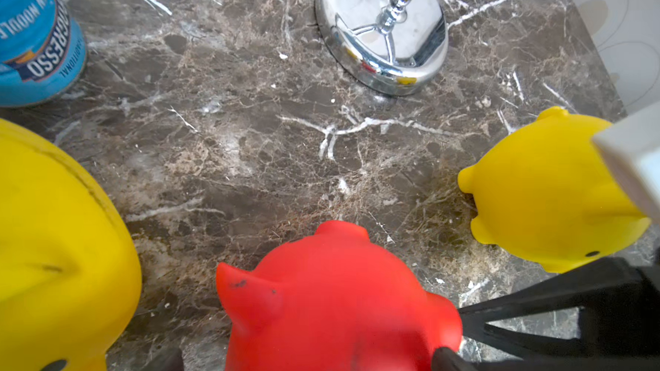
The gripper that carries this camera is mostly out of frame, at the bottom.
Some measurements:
nearest fingertip candidate the half-hidden yellow piggy bank at (47, 266) vs the red piggy bank at (339, 326)	The red piggy bank.
fingertip-to-blue-labelled tin can displacement	14.9 centimetres to the left, 10.8 centimetres up, 9.2 centimetres forward.
